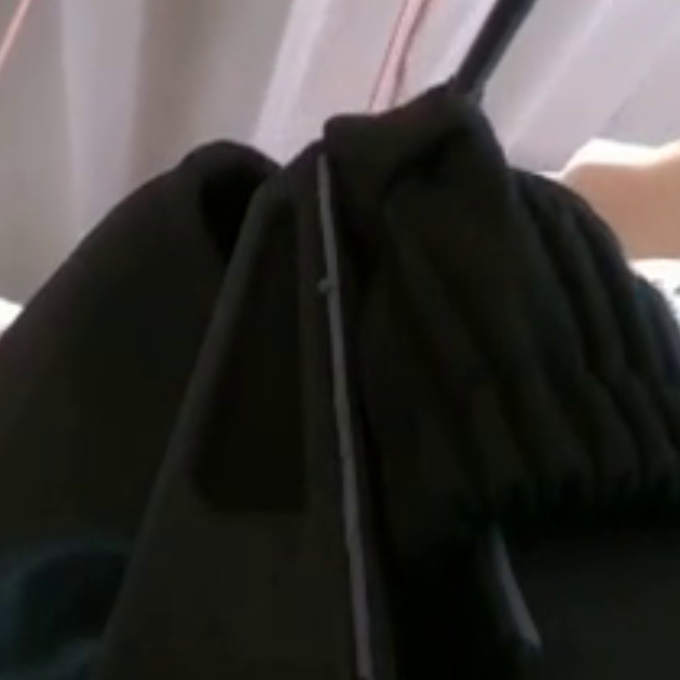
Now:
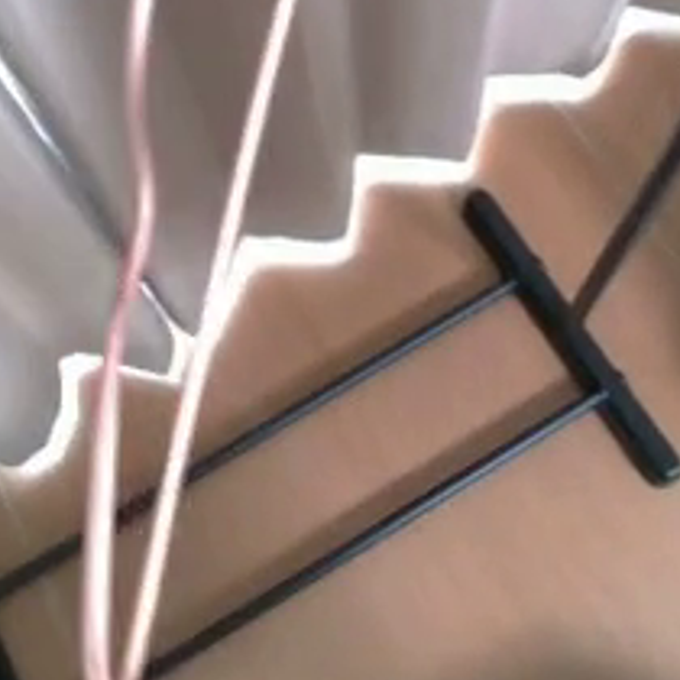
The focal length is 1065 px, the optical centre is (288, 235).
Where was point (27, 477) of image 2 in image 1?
out of view
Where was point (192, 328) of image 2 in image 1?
out of view
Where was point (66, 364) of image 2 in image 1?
out of view
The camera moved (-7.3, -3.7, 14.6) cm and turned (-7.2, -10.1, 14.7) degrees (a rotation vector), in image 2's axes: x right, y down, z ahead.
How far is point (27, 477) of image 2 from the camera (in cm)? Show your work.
Match in image 1: out of view, so can't triangulate
Depth ~ 124.0 cm
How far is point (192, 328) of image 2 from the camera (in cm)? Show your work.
Match in image 1: out of view, so can't triangulate
Depth ~ 126.3 cm
